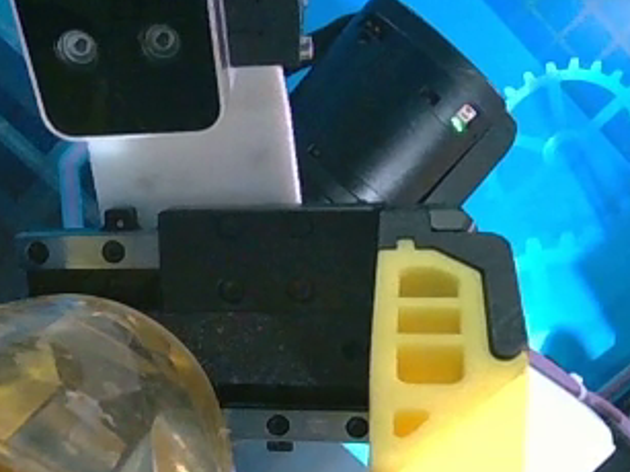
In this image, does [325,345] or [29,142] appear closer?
[325,345]

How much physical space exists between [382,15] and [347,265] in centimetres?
10.0

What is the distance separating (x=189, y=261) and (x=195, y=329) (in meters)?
0.017

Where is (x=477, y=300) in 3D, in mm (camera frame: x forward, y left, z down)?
(147, -29, 12)

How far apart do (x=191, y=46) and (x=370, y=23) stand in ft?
0.315

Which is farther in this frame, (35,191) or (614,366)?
(614,366)

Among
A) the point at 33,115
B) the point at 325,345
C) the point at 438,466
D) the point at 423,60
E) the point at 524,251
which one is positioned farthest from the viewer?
the point at 524,251

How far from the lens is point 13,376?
0.082m

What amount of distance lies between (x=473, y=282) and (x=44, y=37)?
0.101m

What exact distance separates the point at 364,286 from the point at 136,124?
63mm

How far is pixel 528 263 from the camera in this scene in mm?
755

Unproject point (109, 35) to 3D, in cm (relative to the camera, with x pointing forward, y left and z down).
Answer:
(16.7, 4.3, -4.2)

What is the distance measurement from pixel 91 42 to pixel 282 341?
0.260ft

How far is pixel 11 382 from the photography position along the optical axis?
0.262 feet

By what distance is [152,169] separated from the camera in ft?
0.639

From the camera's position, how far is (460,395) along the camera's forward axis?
125 millimetres

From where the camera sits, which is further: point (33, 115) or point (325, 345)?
point (33, 115)

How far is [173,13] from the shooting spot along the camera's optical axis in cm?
16.4

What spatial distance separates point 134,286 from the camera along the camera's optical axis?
19.5 cm

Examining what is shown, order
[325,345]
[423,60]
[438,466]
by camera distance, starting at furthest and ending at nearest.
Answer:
[423,60], [325,345], [438,466]

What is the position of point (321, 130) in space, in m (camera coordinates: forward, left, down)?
(0.250, -0.001, -0.032)

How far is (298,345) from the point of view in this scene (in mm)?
189

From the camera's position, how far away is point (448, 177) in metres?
0.268
